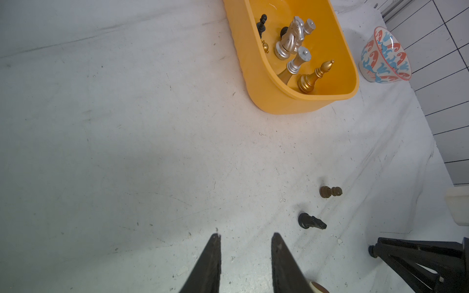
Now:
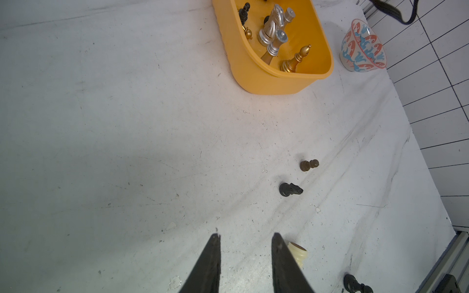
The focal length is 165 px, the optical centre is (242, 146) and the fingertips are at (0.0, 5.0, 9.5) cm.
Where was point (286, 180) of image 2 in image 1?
[306, 209]
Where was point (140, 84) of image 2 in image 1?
[151, 109]
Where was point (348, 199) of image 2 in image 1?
[372, 226]
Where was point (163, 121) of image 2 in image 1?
[175, 149]
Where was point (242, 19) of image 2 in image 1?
[260, 34]
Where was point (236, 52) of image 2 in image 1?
[253, 70]
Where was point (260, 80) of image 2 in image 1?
[277, 100]
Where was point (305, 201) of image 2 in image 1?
[326, 232]
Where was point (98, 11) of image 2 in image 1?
[108, 30]
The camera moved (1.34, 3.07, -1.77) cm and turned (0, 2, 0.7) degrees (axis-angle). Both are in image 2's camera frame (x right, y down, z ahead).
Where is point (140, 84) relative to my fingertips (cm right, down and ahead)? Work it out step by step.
Same point in image 1: (151, 109)
Lens distortion: small
With the camera's turn undone = (151, 109) rotated by (0, -2, -0.7) degrees = (143, 109)
Disparity in y = 109 − 84 = 25 px
Pixels from centre = 109 − 146 = -37 px
Depth = (focal length × move down − pixels from centre × move ahead) / disparity = (165 × 3.07 − (-37) × (-1.77)) / 25 = (506.55 − 65.49) / 25 = 441.06 / 25 = 17.6 cm
Right of the camera ≈ -10.9 cm
Down from the camera ≈ -6.3 cm
From the fingertips = (right, down, depth) − fingertips = (-10.9, -6.3, 17.6) − (0.0, 5.0, 9.5) = (-10.9, -11.3, 8.1) cm
Between the fingers? no
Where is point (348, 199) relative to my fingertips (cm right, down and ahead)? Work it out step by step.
Same point in image 1: (372, 226)
Lens distortion: small
With the camera's turn undone = (372, 226) rotated by (0, -2, -0.7) degrees = (364, 222)
Disparity in y = 222 − 199 = 23 px
Pixels from centre = 222 − 146 = 76 px
Depth = (focal length × move down − pixels from centre × move ahead) / disparity = (165 × 3.07 − 76 × (-1.77)) / 23 = (506.55 − (-134.52)) / 23 = 641.07 / 23 = 27.9 cm
Right of the camera ≈ 17.9 cm
Down from the camera ≈ 8.2 cm
From the fingertips = (right, down, depth) − fingertips = (17.9, 8.2, 27.9) − (0.0, 5.0, 9.5) = (17.9, 3.2, 18.4) cm
Between the fingers? no
